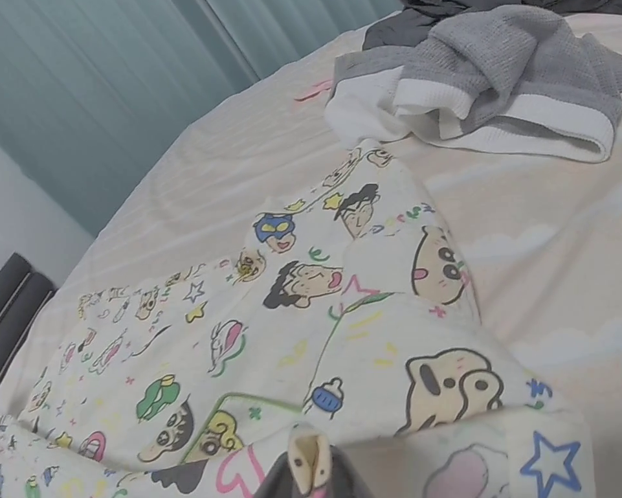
Find the distance between the spot at (x=160, y=284) and the camera.
[A] 368 mm
[B] 518 mm
[C] 261 mm
[D] 730 mm
Answer:
[A] 368 mm
I'm checking: the spot at (x=94, y=46) further than 800 mm from the camera?
[A] Yes
[B] No
Answer:
[A] Yes
Work out how far the spot at (x=94, y=46) is from the spot at (x=268, y=103).
[A] 596 mm
[B] 5521 mm
[C] 2629 mm
[D] 1252 mm
Answer:
[D] 1252 mm
what is distance between the spot at (x=602, y=385) and the spot at (x=507, y=430)
[A] 13 mm
[B] 47 mm
[C] 25 mm
[D] 7 mm
Answer:
[B] 47 mm
In this picture, how far from the camera is the spot at (x=232, y=302)?
[A] 596 mm
[B] 276 mm
Answer:
[B] 276 mm
Distance of the spot at (x=268, y=103) from the lens?
[A] 2019 mm
[B] 3187 mm
[C] 810 mm
[D] 1278 mm
Answer:
[C] 810 mm
Say the depth of the spot at (x=507, y=430).
[A] 111 mm
[B] 48 mm
[C] 31 mm
[D] 73 mm
Answer:
[A] 111 mm
